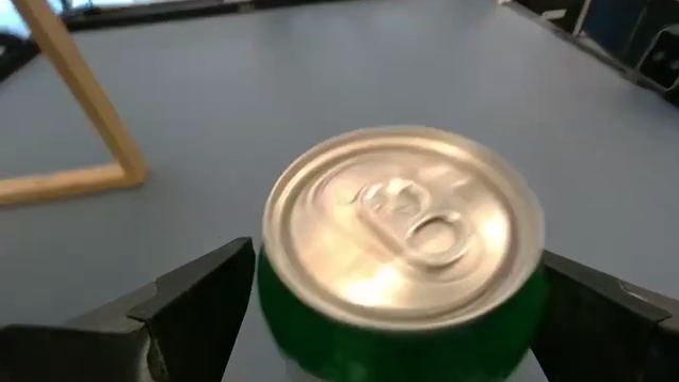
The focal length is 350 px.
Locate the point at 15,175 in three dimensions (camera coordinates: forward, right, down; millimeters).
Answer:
(297, -278, -13)

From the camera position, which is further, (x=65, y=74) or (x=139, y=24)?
(x=139, y=24)

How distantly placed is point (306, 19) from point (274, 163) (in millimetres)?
378

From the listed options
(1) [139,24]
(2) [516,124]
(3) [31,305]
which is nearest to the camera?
(3) [31,305]

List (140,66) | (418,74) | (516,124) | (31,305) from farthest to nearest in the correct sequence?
(140,66)
(418,74)
(516,124)
(31,305)

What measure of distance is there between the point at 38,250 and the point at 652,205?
0.400m

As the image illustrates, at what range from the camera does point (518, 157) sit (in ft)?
0.861

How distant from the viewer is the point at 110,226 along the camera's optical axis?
24.0 cm

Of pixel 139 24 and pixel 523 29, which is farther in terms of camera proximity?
pixel 139 24

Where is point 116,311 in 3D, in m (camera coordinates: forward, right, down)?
(0.062, -0.041, 0.022)

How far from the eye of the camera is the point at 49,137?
341mm

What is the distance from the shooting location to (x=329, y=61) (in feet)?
1.410

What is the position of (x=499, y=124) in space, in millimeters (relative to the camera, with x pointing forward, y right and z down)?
(299, 140, -58)

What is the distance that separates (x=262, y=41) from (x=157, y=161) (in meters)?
0.286

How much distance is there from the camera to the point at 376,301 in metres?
0.070

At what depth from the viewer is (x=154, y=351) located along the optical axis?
2.37 inches

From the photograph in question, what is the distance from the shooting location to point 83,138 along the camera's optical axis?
33.5 centimetres

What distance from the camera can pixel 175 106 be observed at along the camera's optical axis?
0.371 m

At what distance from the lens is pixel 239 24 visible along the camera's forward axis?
570 millimetres

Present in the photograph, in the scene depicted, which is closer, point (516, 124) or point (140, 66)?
point (516, 124)

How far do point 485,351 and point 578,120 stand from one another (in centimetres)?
30.2

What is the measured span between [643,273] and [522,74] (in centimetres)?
25.4
